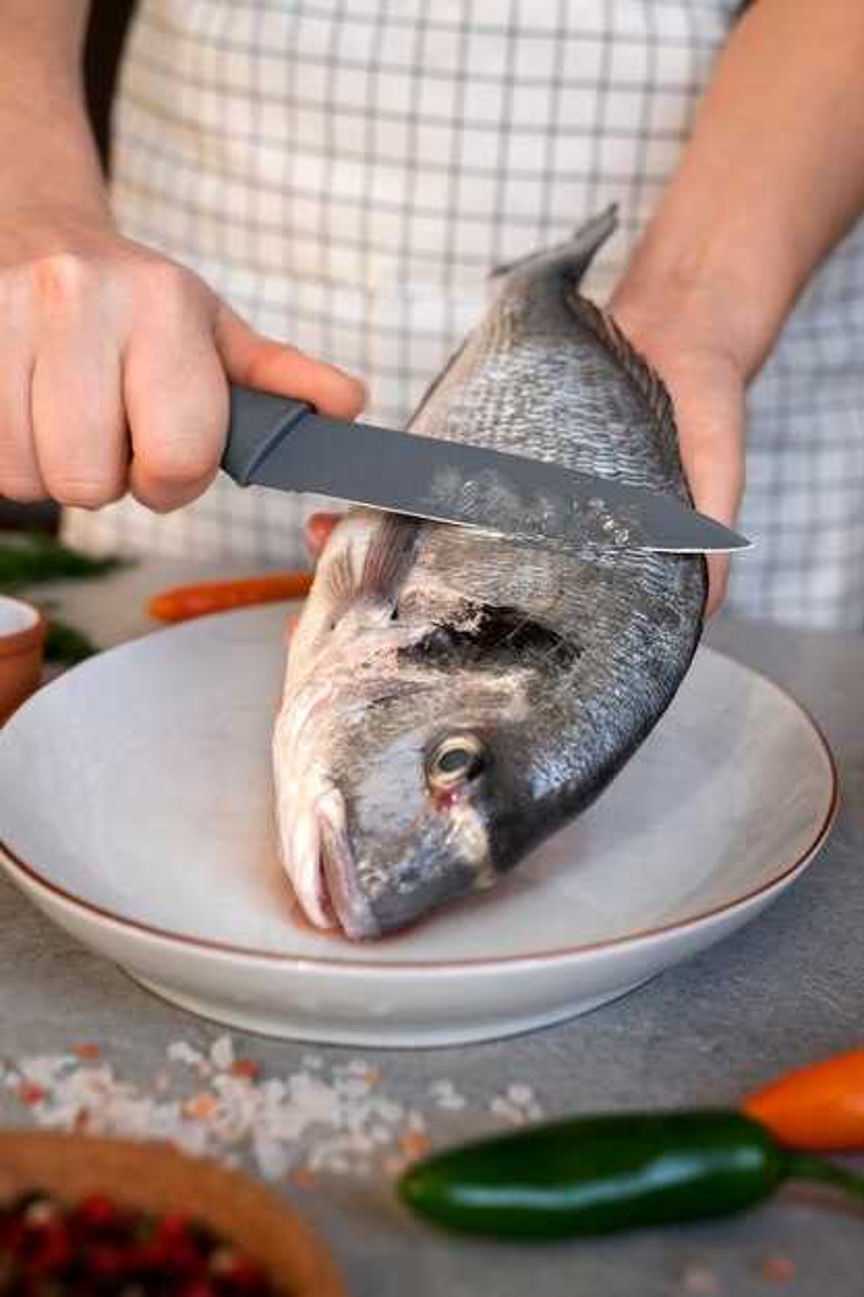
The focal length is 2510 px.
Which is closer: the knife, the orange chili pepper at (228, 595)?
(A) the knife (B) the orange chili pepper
A
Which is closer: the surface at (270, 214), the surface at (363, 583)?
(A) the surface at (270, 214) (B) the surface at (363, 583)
B
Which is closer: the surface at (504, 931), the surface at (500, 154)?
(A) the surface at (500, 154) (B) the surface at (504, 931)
B
